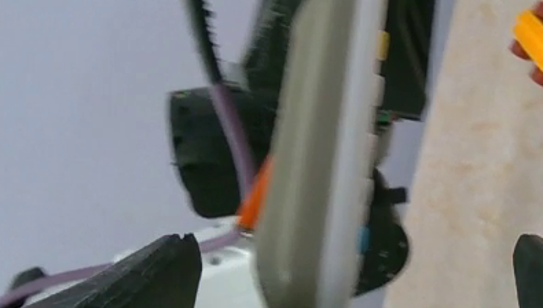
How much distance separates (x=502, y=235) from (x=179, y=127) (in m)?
0.41

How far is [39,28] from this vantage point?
78.8 centimetres

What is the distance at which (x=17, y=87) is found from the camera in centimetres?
77.9

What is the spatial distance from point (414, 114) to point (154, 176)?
0.62 m

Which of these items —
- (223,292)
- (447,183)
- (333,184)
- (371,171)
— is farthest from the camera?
(447,183)

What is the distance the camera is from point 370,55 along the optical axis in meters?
0.14

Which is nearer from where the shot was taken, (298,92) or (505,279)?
(298,92)

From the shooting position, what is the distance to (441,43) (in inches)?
34.72

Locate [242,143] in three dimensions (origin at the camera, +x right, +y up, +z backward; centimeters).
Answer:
(-1.3, 0.5, -30.6)

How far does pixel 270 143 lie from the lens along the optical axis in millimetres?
314

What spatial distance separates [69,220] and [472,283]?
0.50 meters

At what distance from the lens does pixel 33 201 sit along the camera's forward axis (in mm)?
776

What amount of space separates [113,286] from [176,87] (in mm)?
727

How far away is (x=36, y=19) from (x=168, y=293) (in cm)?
73.3

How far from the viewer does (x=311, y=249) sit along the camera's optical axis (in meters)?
0.12

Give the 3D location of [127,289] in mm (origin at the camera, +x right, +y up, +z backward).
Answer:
(-25, -24, -110)

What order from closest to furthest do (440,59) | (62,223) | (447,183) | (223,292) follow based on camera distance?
(223,292) < (447,183) < (62,223) < (440,59)

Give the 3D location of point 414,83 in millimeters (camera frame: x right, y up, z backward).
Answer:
(52, 26, -213)

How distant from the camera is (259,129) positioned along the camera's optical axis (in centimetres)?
31.1

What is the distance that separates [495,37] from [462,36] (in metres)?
0.09

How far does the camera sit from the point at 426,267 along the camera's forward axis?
2.361 ft

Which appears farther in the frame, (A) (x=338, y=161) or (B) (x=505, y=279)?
(B) (x=505, y=279)

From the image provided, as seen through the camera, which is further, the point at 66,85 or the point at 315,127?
the point at 66,85
